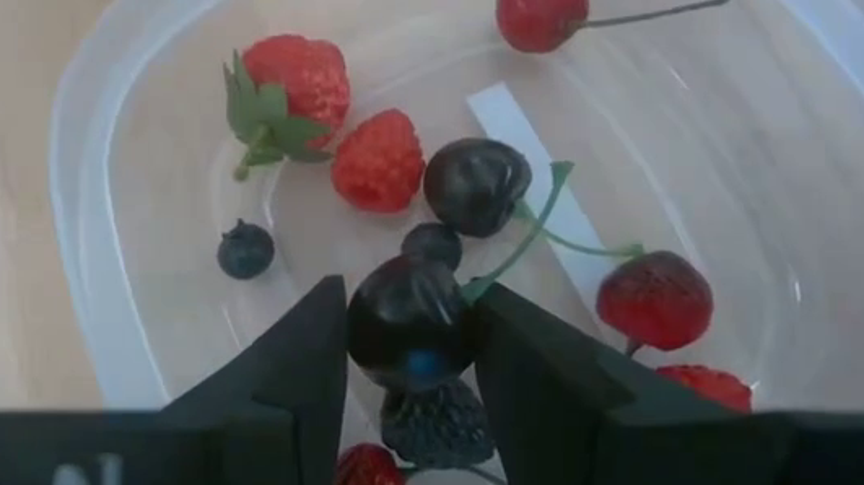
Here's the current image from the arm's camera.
> I'm wondering whether the small bright red berry at <379, 158> is less wide than 47 millimetres. True or false?
true
> How wide is the dark berry at <246, 246>, for grasping purposes?
The estimated width of the dark berry at <246, 246> is 14 millimetres.
